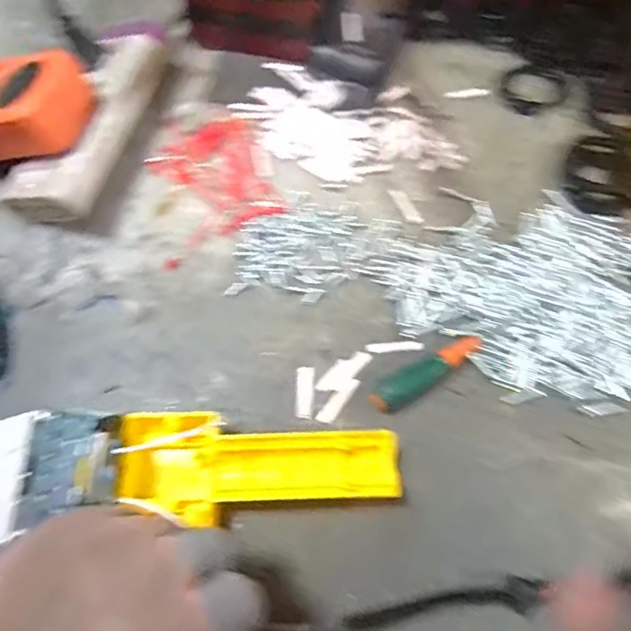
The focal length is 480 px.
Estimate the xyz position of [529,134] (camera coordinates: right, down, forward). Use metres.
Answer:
(0.166, -0.141, 0.370)

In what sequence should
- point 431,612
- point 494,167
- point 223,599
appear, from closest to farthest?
point 223,599 → point 431,612 → point 494,167

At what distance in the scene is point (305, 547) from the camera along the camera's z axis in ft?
0.858

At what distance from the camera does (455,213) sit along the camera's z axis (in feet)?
1.125

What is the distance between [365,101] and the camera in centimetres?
38.4

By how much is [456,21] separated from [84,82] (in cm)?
30.6

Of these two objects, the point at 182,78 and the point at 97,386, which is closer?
the point at 97,386

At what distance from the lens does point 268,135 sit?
367mm

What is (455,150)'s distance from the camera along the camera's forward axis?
14.41 inches

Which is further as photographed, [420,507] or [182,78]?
[182,78]

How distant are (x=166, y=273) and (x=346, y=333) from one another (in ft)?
0.427

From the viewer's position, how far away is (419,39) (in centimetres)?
40.7

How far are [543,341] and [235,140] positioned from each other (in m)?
0.265

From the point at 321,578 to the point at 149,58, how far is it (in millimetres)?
370

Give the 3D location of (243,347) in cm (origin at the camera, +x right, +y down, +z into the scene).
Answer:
(-4.6, 2.0, 30.6)

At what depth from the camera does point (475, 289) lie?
0.315 meters

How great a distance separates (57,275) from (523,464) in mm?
323

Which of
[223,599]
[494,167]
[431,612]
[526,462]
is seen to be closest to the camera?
[223,599]

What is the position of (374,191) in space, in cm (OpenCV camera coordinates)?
(4.4, -9.1, 35.2)

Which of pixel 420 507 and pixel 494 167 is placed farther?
pixel 494 167

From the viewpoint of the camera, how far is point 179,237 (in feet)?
1.106

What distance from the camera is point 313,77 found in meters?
0.389

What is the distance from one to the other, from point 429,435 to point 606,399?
0.367 ft
